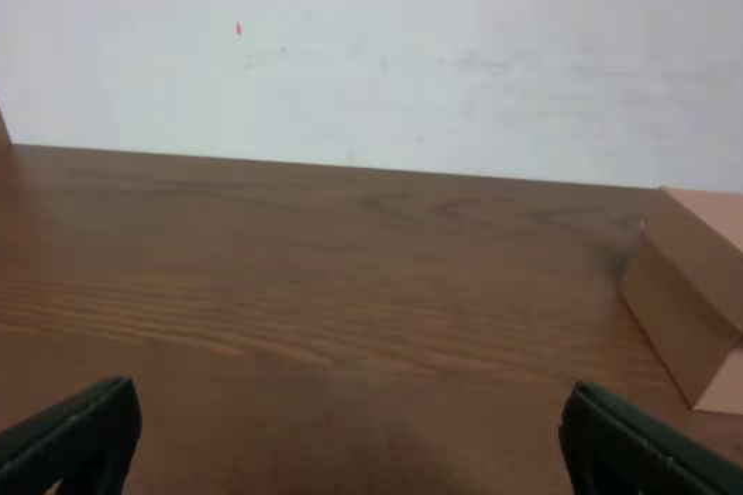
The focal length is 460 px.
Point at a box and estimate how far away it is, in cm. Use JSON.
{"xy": [709, 274], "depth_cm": 28.9}
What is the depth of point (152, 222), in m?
0.495
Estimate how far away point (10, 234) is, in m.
0.465
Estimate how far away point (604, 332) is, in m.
0.365
